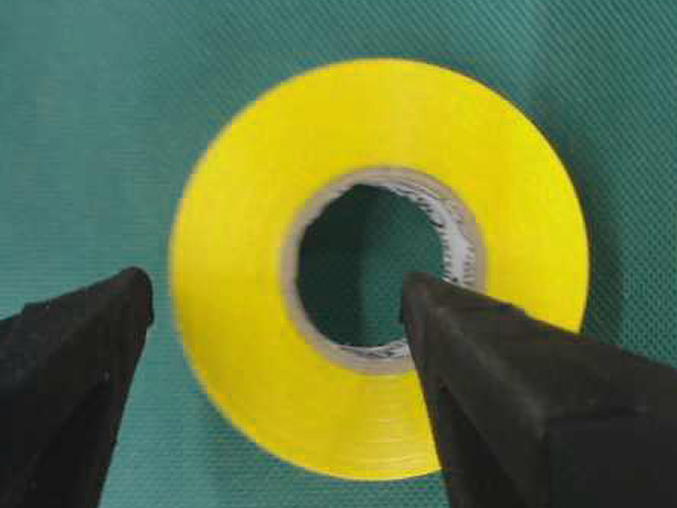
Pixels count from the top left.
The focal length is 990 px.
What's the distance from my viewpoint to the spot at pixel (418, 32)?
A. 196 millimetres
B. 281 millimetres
A.
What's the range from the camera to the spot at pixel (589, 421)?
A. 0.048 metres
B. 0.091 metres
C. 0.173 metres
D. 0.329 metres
B.
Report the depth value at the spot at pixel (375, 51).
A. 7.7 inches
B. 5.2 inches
A.
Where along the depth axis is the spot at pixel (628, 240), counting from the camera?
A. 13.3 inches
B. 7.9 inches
B.
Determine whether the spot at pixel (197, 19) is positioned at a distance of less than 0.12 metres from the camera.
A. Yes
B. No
B.
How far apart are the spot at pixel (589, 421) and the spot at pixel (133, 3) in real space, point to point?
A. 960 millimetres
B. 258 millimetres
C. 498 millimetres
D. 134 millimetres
D.
